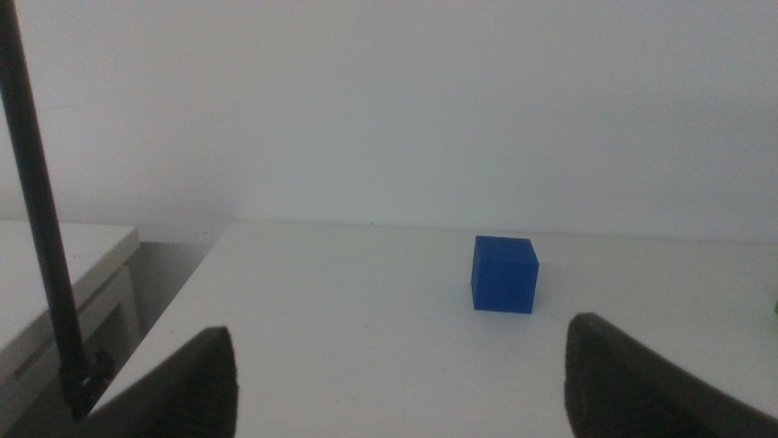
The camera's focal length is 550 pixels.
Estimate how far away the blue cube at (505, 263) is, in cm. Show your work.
Actual size ≈ 6.9 cm
Edge pixels: (502, 310), (507, 237)
Apparent size = √((507 - 502)² + (310 - 237)²) = 73 px
Distance from the camera = focal length × actual size / apparent size = 550 × 6.9 / 73 = 52.0 cm
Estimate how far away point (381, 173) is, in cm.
64.1
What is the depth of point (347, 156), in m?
0.635
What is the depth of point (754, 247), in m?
0.633
